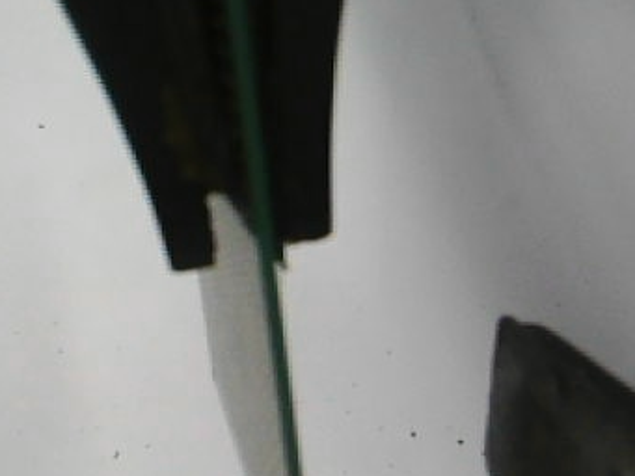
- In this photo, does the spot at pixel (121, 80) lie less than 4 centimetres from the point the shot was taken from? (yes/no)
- No
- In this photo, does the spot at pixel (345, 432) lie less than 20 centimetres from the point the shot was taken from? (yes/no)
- No
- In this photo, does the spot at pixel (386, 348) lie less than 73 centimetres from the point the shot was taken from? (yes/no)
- Yes
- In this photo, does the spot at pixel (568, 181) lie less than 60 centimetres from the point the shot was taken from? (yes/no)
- Yes
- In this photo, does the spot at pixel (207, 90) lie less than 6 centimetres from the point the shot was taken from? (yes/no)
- No
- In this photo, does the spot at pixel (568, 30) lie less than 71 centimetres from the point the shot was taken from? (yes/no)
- Yes
